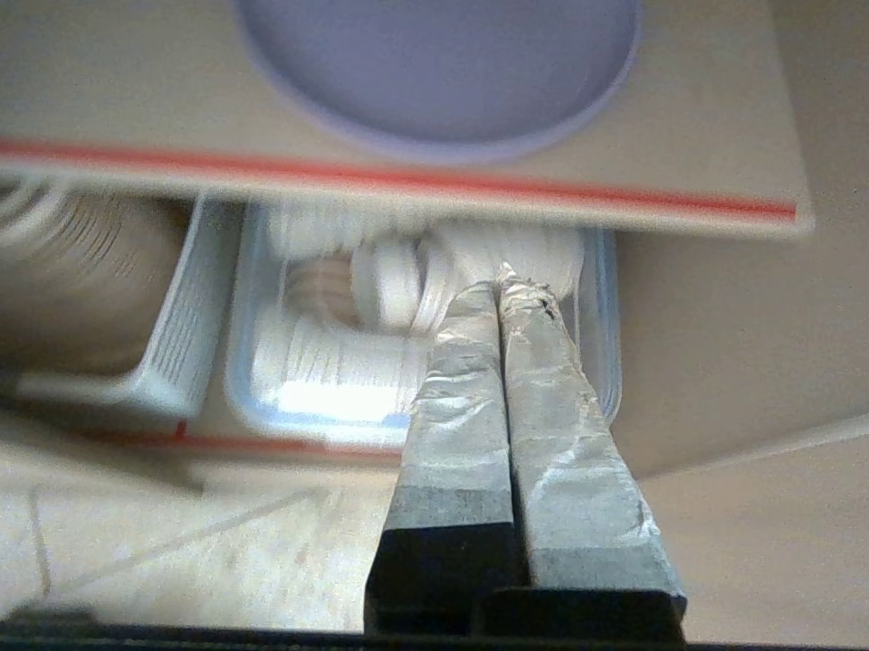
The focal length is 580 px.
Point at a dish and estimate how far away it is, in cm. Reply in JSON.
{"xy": [439, 69], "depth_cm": 28.8}
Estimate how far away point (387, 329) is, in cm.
47.2
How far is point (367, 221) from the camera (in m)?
0.50
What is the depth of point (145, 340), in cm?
47.7
